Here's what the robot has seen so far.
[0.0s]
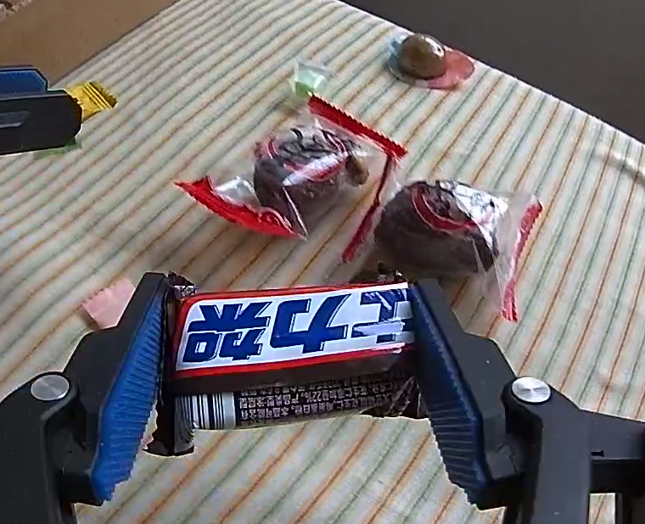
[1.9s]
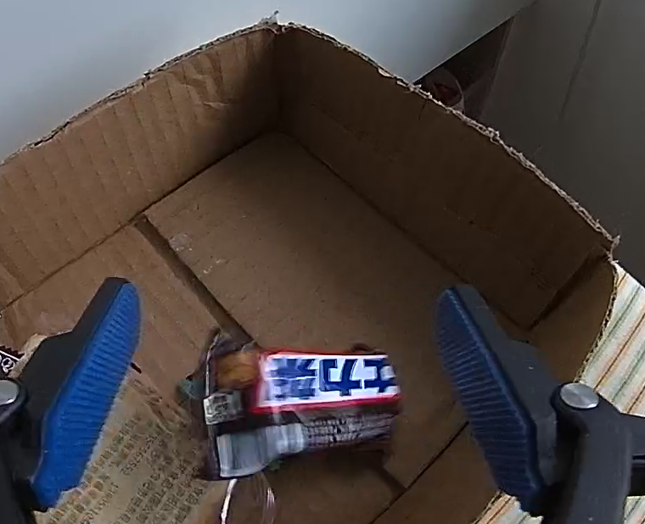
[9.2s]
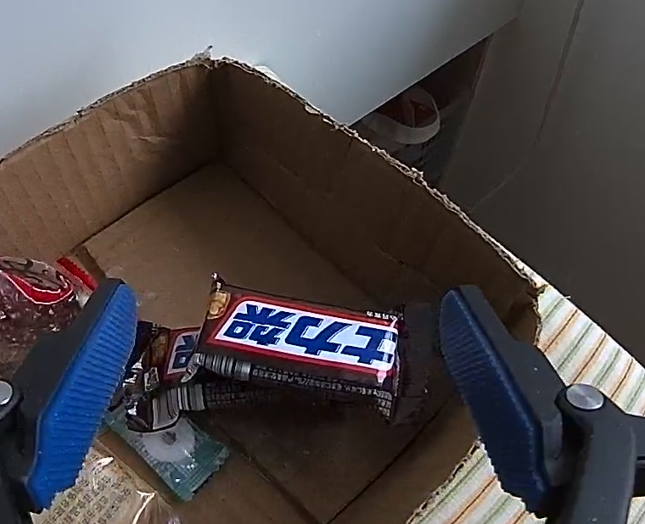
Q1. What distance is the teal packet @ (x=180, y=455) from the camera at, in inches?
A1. 6.8 inches.

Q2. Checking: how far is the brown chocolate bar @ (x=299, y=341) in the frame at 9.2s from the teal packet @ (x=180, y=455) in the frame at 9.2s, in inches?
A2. 2.6 inches.

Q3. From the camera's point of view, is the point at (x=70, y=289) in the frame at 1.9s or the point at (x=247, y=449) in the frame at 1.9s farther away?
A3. The point at (x=70, y=289) in the frame at 1.9s.

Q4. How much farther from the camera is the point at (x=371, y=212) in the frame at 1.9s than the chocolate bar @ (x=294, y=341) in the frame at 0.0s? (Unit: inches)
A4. 4.5 inches.

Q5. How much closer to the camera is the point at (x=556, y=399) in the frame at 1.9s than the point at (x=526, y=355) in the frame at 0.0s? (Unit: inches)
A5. 4.5 inches.

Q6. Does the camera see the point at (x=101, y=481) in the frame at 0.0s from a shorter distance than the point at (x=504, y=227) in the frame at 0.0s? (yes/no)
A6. Yes.

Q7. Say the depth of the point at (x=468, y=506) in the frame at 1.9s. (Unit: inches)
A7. 4.7 inches.

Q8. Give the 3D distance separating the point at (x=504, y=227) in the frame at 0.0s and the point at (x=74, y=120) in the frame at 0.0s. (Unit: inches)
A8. 6.3 inches.

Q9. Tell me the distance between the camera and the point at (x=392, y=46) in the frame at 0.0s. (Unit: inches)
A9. 11.2 inches.

